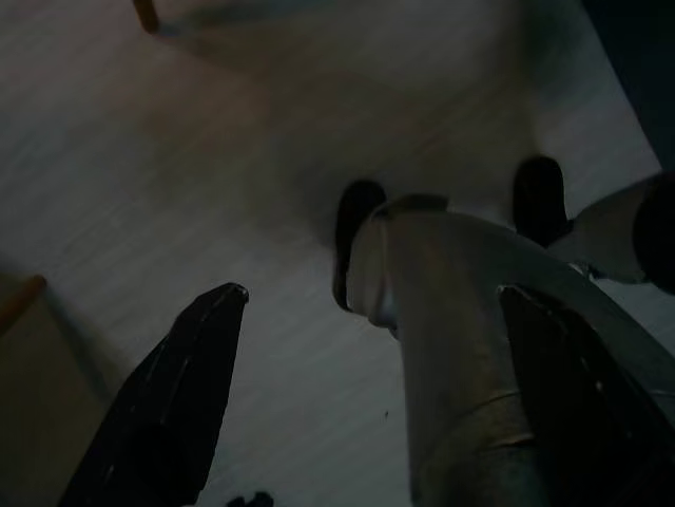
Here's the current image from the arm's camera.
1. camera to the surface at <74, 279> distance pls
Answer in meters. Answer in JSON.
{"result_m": 0.610}
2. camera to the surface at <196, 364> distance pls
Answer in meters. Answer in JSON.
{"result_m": 0.078}
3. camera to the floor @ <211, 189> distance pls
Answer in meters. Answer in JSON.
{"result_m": 0.592}
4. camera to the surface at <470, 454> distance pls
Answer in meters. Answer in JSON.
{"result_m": 0.104}
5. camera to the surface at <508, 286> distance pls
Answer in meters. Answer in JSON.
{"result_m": 0.108}
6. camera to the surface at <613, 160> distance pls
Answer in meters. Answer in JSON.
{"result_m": 0.614}
